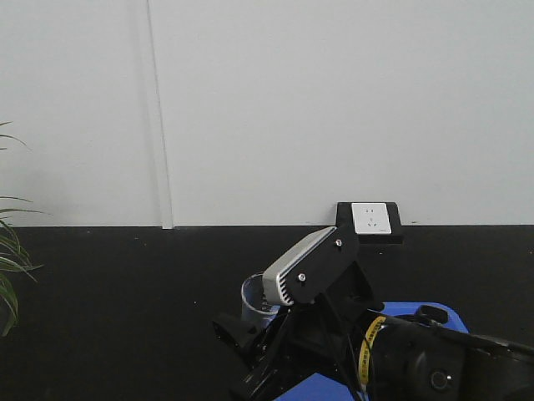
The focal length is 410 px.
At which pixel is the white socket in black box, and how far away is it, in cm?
(361, 222), 99.1 cm
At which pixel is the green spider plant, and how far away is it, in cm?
(12, 263), 86.6 cm
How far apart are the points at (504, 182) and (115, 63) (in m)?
0.969
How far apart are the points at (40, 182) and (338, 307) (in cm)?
95.2
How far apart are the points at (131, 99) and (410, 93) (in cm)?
63.9
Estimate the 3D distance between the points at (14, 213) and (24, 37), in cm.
43.9
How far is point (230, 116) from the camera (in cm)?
95.0
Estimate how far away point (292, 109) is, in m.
0.941
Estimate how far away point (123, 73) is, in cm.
91.0
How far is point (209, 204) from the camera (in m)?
1.042
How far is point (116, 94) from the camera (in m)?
0.934
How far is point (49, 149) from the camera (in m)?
0.983
